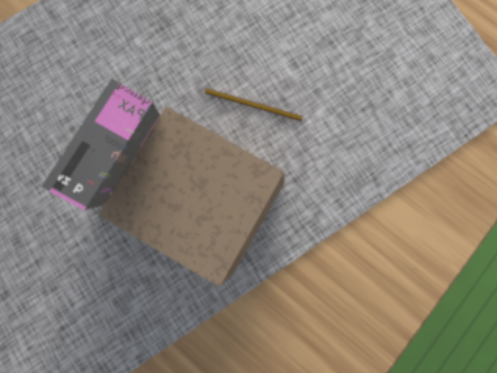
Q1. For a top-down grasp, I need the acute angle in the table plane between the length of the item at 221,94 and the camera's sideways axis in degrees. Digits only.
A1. 17

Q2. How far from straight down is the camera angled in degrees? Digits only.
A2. 7

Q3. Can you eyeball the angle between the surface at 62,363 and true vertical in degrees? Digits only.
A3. 90

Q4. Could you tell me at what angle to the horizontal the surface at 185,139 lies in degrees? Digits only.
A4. 0

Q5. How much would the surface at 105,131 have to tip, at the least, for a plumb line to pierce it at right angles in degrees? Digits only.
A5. 12

